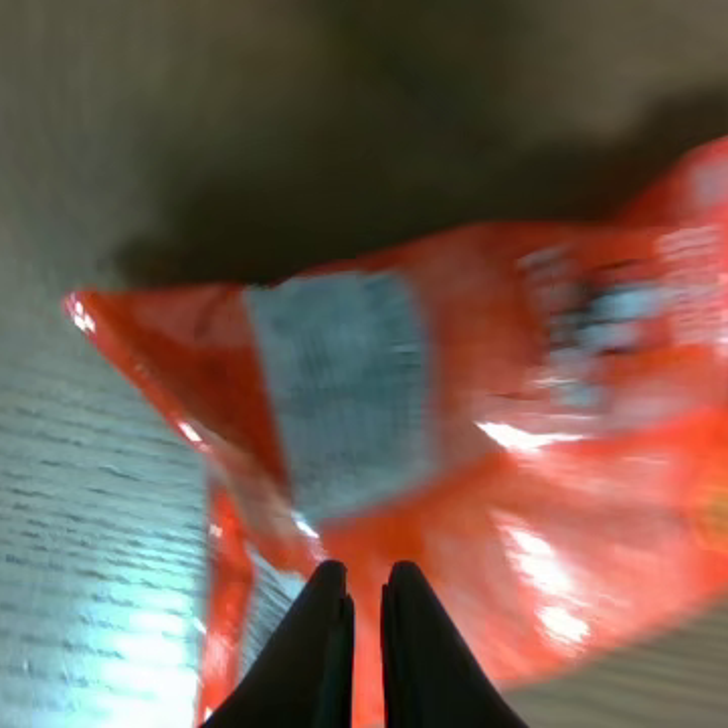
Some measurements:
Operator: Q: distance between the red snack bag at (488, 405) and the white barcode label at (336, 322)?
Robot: 34mm
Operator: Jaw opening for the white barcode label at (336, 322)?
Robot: 31mm
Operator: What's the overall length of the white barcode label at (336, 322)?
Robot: 46mm
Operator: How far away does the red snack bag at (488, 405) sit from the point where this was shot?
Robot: 130mm
